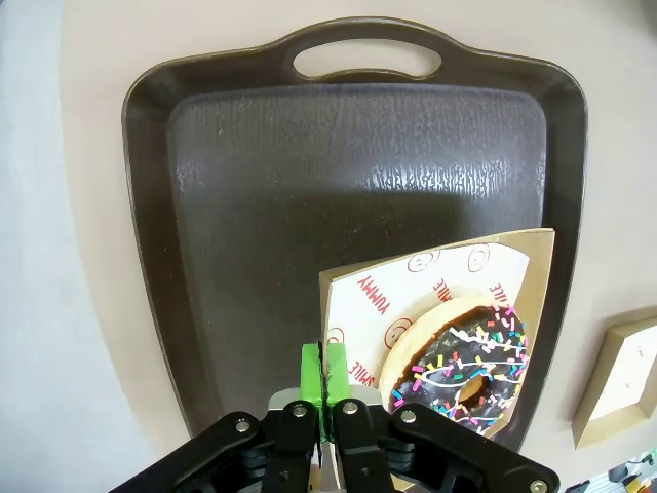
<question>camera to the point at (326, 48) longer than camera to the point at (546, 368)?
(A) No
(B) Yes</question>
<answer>A</answer>
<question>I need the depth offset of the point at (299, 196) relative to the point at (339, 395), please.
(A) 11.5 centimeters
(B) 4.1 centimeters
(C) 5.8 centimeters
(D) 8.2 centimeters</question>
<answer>A</answer>
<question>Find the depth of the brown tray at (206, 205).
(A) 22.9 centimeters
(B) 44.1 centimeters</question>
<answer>A</answer>
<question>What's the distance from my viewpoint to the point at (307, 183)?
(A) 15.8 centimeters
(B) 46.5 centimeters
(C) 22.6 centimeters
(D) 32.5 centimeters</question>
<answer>C</answer>
